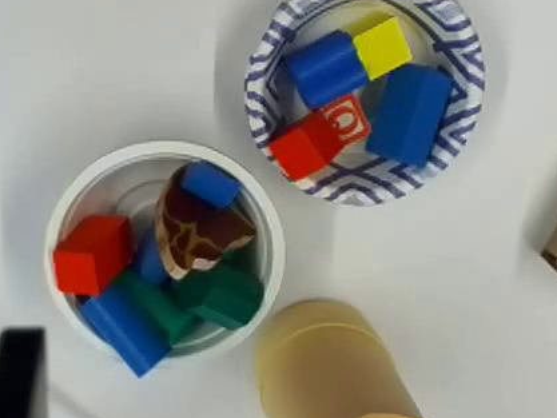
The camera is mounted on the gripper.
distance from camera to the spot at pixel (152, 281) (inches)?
About 25.0 inches.

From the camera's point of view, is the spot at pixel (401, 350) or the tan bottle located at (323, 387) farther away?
The spot at pixel (401, 350).

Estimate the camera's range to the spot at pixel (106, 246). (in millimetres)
About 605 millimetres.

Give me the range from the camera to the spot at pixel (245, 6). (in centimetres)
About 63.0 centimetres.

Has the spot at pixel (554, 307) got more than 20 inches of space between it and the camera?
Yes.

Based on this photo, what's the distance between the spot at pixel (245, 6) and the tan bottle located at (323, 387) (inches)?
About 9.6 inches.

